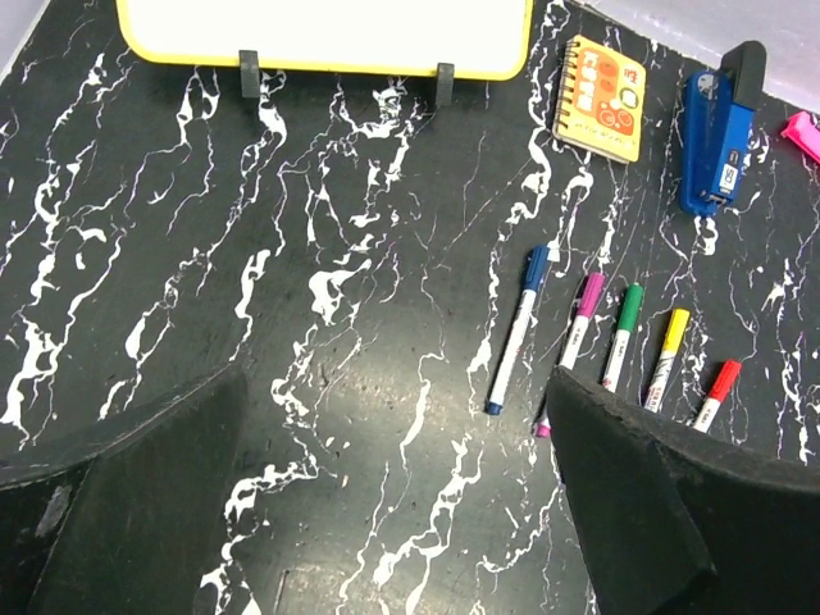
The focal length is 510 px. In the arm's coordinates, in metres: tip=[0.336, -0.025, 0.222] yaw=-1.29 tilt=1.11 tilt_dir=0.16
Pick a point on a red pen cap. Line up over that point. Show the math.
Red pen cap: pixel (730, 370)
Where the gripper would land: (329, 404)
Offset right in the picture ≈ 0.327 m
Offset up in the picture ≈ 0.029 m
Picture right, in the arm's axes = (cos(yaw), sin(yaw)) = (cos(-1.29), sin(-1.29)) = (0.277, -0.961)
Picture up, in the arm's axes = (-sin(yaw), cos(yaw)) = (0.961, 0.277)
Move = offset right · picture right + offset up · picture up = 0.327 · (0.277, -0.961) + 0.029 · (0.961, 0.277) = (0.118, -0.306) m
New position = tip + move = (0.336, -0.025) + (0.118, -0.306) = (0.454, -0.331) m
Length of the move = √(0.118² + (-0.306)²) = 0.328 m
Lined up already (within 0.02 m)? 0.328 ≥ 0.02, so no
